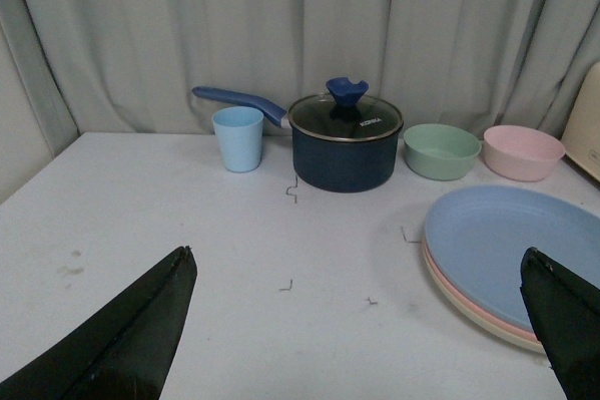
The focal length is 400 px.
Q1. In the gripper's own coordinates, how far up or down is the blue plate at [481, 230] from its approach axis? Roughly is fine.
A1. 24 cm down.

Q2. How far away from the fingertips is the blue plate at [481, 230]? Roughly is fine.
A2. 44 cm.

